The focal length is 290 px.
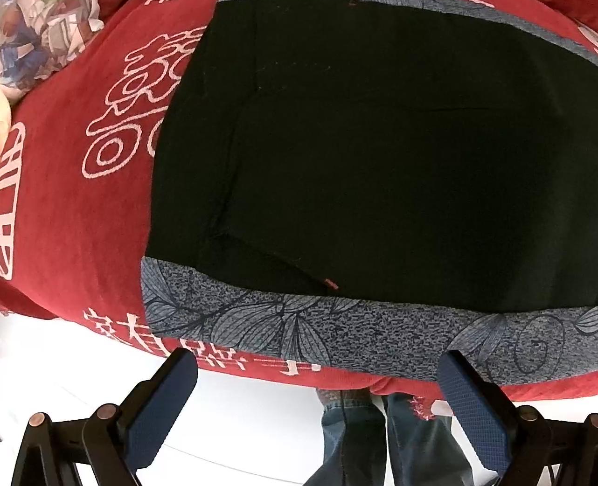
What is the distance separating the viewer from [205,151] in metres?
0.174

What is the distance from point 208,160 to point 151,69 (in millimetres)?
146

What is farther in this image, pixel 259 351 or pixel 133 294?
pixel 133 294

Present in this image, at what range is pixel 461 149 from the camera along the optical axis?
0.525ft

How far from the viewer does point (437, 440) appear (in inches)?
13.18

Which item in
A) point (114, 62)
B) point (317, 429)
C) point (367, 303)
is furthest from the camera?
point (317, 429)

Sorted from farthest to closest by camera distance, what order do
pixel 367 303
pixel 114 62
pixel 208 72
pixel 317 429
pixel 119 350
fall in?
1. pixel 119 350
2. pixel 317 429
3. pixel 114 62
4. pixel 208 72
5. pixel 367 303

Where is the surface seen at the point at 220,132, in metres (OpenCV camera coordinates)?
(-0.051, -0.073, 0.175)

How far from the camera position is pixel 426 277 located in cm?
15.8

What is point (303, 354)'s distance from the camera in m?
0.165

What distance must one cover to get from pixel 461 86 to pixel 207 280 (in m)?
0.224

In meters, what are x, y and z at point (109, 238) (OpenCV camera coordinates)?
(-0.158, -0.007, 0.203)

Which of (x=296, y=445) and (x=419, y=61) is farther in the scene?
(x=296, y=445)

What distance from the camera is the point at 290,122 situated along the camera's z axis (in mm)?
173

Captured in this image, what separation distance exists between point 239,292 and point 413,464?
37.2 centimetres

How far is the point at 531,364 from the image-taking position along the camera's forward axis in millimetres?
138

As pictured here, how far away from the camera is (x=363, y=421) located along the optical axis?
0.460 m

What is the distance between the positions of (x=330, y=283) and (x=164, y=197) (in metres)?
0.119

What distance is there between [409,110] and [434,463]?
1.441 feet

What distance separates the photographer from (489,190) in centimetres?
15.4

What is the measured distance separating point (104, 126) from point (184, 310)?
0.192 m

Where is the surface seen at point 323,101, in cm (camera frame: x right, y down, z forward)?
(1.5, -9.4, 17.4)
